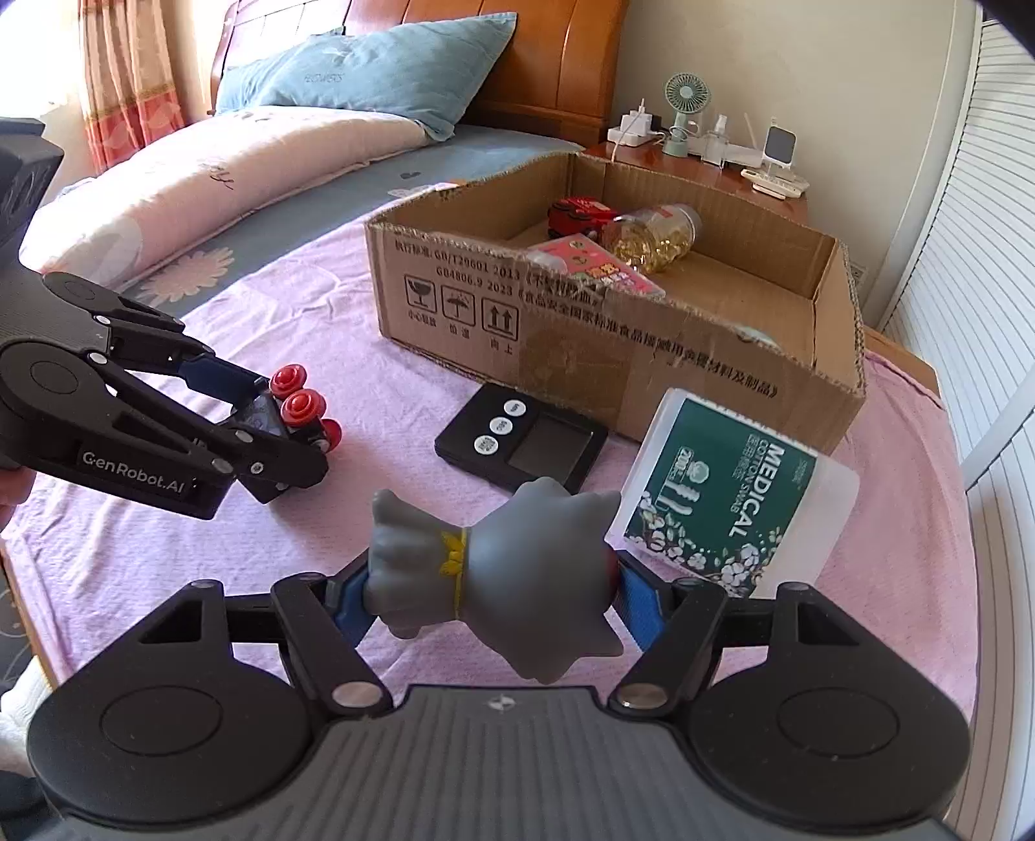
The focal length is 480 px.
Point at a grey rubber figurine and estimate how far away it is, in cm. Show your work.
Pixel: (518, 569)
Endpoints: (366, 583), (613, 580)
Apparent size = sqrt((613 - 366)**2 + (583 - 580)**2) = 247 px
Actual size ~ 6.1 cm
Distance = focal length * actual size / apparent size = 480 * 6.1 / 247 = 11.9 cm
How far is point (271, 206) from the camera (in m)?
0.661
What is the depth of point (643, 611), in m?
0.103
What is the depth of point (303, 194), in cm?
69.1
